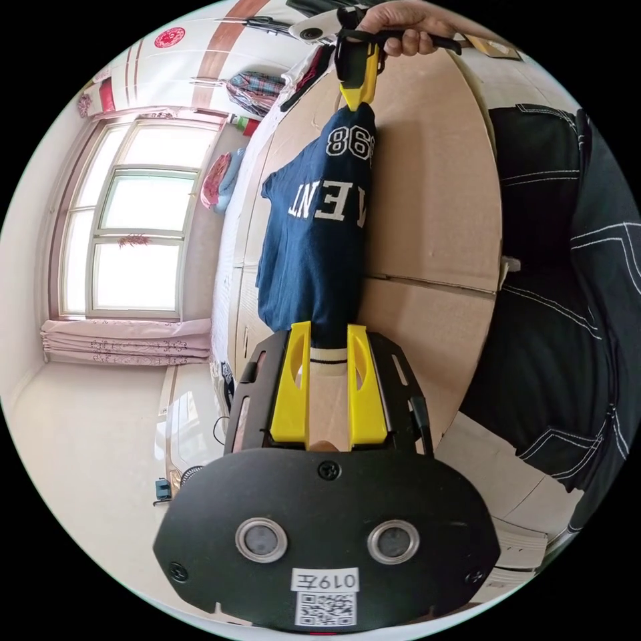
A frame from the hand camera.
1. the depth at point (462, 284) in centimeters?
12.0 cm.
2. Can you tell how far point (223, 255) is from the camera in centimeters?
158.2 cm.
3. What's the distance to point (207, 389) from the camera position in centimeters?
177.3 cm.
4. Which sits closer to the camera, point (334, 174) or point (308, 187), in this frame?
Point (334, 174).
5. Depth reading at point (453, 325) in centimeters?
12.7 cm.
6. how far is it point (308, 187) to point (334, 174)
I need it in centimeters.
4.3 cm.
